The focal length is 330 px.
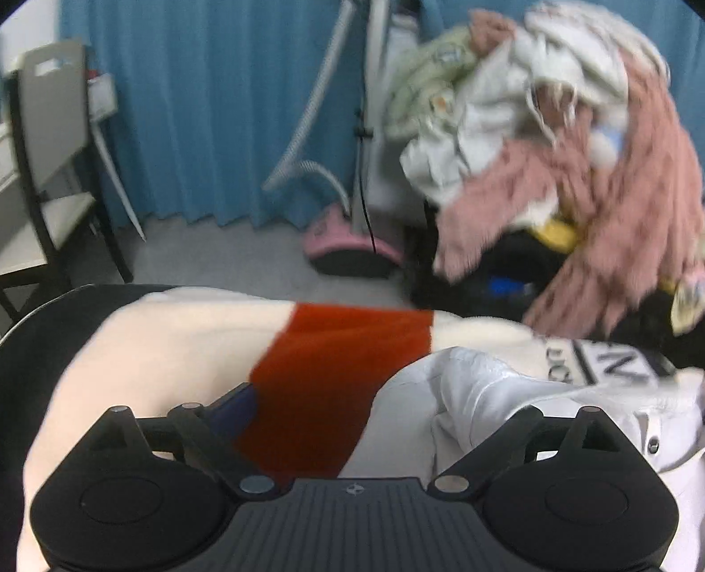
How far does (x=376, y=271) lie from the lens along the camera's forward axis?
1087 mm

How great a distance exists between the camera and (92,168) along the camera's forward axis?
0.762 metres

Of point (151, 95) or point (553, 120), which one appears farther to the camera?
point (151, 95)

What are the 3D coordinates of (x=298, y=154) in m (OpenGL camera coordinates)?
(-0.171, 0.422, -0.997)

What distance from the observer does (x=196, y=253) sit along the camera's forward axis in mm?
1160

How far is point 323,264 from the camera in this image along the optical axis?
110.1cm

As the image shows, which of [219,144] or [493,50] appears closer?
[493,50]

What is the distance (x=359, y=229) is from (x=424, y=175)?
373mm

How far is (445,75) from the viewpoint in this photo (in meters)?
0.655

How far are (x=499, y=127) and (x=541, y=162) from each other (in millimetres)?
108

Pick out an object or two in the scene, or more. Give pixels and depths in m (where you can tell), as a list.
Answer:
- white garment (522, 399)
- garment steamer (358, 209): 0.995 m
- chair (46, 154)
- striped blanket (175, 354)

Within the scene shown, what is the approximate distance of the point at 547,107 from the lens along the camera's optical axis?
1.599 ft

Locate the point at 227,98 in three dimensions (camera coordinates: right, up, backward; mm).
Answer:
(-414, 632, -922)

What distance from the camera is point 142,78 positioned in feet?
2.770

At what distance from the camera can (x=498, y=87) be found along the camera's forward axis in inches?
20.89

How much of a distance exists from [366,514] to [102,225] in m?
1.221

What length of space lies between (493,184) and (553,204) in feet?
0.444

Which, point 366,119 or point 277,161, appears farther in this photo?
point 277,161
